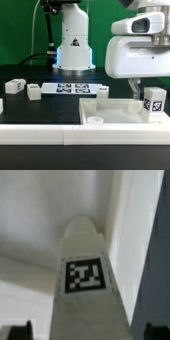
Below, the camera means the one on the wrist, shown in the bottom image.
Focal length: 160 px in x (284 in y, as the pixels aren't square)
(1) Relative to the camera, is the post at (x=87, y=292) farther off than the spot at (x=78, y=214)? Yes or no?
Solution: No.
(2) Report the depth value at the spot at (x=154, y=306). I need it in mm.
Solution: Roughly 172 mm from the viewpoint.
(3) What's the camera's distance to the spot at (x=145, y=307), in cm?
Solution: The depth is 17 cm.
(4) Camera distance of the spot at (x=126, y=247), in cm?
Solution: 12 cm or so.
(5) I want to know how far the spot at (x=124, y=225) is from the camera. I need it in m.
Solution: I'd estimate 0.12 m.
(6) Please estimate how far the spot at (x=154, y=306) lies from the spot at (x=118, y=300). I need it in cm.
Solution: Roughly 12 cm.
